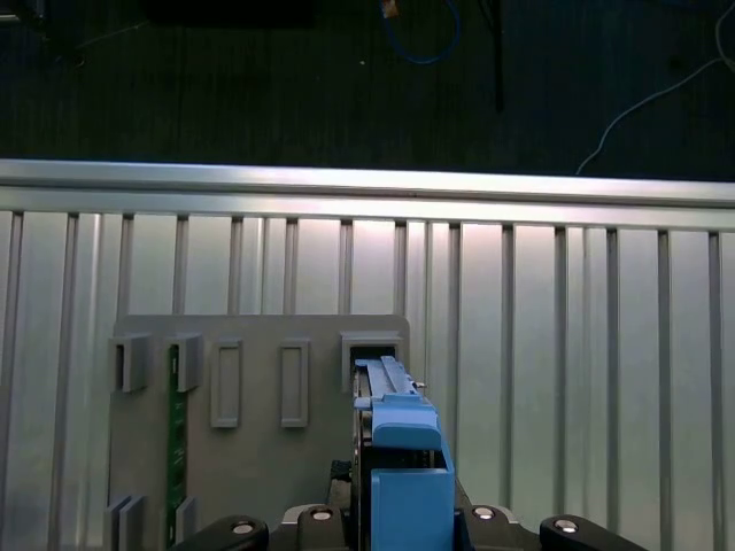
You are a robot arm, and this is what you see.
(1) How far is the spot at [246, 164] from the spot at [597, 26]?
(A) 140.8 cm
(B) 68.9 cm
(C) 98.5 cm
Solution: (C)
(2) Please report the distance between the lens and the spot at [16, 404].
(A) 14.4 cm
(B) 31.5 cm
(C) 6.6 cm
Solution: (B)
(3) If you stretched a string from the spot at [341, 102] straight to the spot at [594, 75], how long would it be?
(A) 66.2 cm
(B) 114.1 cm
Solution: (A)
(4) Would you say the spot at [426, 311] or the spot at [276, 47] is farther from the camera?
(A) the spot at [276, 47]
(B) the spot at [426, 311]
Solution: (A)
(5) Compute the depth of the spot at [341, 102] in camera coordinates.
(A) 33.7 cm
(B) 114.7 cm
(C) 62.2 cm
(D) 211.6 cm
Solution: (B)
